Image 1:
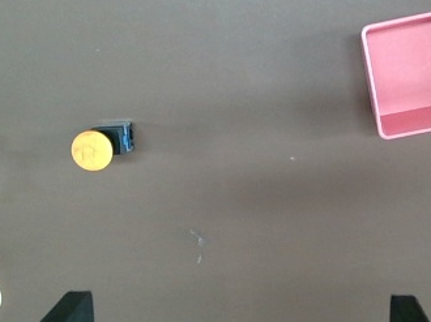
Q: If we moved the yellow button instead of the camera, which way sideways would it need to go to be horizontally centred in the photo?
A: right
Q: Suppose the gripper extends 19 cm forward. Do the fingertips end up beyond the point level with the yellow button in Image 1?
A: no
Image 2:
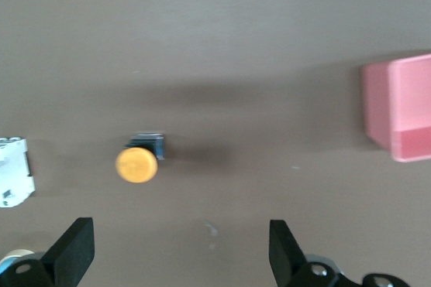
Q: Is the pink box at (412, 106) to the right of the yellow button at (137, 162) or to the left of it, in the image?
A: right
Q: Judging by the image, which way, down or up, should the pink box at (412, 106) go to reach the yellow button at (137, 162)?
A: down
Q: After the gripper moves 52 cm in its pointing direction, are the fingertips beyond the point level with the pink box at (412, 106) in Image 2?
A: yes
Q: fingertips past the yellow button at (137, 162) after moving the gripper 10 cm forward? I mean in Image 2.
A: no
